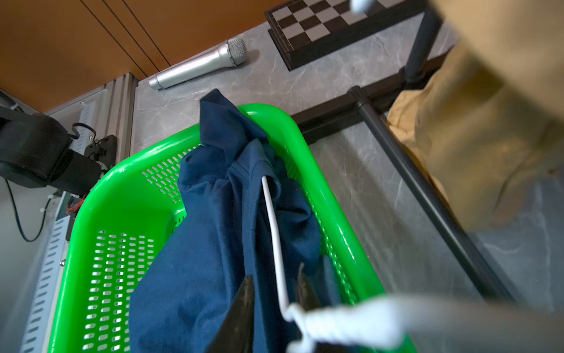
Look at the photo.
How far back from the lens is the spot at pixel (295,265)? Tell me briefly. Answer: 16.3 cm.
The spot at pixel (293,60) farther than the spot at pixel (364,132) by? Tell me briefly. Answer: 7.8 cm farther.
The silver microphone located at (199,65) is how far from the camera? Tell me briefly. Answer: Looks like 42.7 cm.
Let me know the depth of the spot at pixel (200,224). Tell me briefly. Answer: It's roughly 19.8 cm from the lens.
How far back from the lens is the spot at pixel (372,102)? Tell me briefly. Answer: Close to 28.3 cm.
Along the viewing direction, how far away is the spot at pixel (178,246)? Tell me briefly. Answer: Maybe 19.5 cm.
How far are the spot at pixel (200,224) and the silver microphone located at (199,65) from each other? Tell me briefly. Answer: Straight line: 36.2 cm.
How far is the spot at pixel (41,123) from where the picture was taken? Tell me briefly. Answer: The depth is 28.2 cm.
